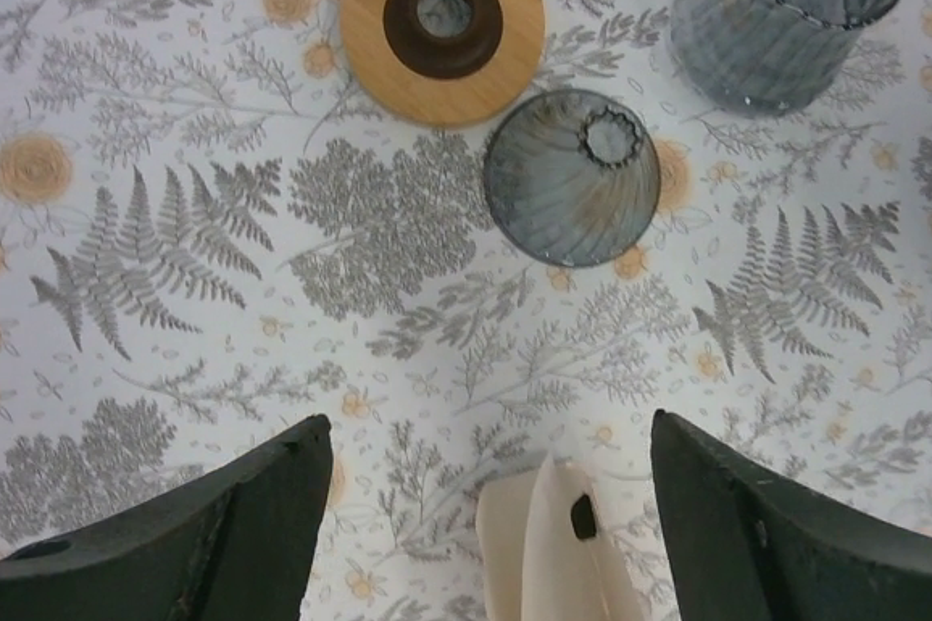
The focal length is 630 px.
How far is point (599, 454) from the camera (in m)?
0.391
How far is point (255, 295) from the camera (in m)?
0.369
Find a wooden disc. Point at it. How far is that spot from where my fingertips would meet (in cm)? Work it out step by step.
Where the fingertips would meet: pixel (489, 432), depth ~ 14.9 cm
Wooden disc: pixel (473, 97), depth ~ 36.9 cm
Ahead = object depth - fingertip depth = 36.9 - 14.9 = 22.0 cm
Right of the fingertips ~ -1.3 cm
Down from the fingertips ~ -16.6 cm
Distance = sqrt(ahead**2 + right**2 + down**2) = sqrt(22.0**2 + (-1.3)**2 + (-16.6)**2) = 27.6 cm
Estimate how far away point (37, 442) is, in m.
0.358
